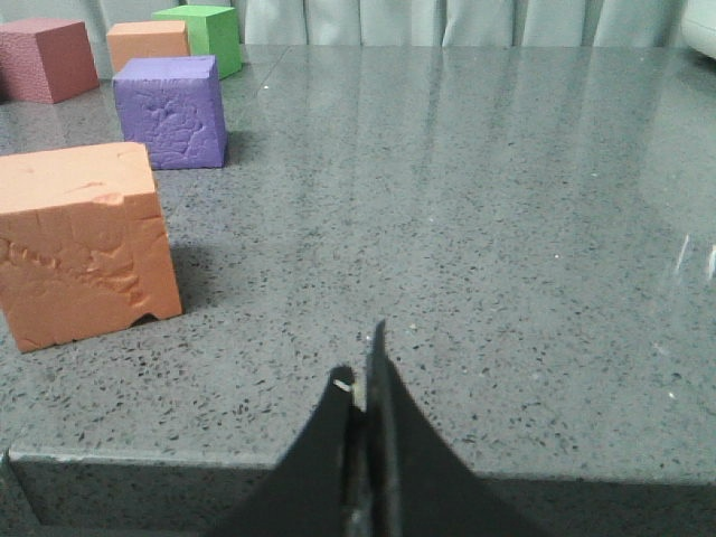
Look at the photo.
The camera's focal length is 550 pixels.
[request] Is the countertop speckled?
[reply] Yes, it is speckled.
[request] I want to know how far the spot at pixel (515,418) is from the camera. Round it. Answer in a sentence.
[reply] The estimated depth of the spot at pixel (515,418) from the camera is 19 cm.
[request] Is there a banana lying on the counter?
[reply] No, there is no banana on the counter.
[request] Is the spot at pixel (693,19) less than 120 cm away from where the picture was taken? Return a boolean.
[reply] True
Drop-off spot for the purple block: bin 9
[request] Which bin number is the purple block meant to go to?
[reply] Bin 9
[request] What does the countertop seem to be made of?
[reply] Speckled stone, like granite
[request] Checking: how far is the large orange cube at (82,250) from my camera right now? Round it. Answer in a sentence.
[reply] The camera is separated from the large orange cube at (82,250) by 21 cm.
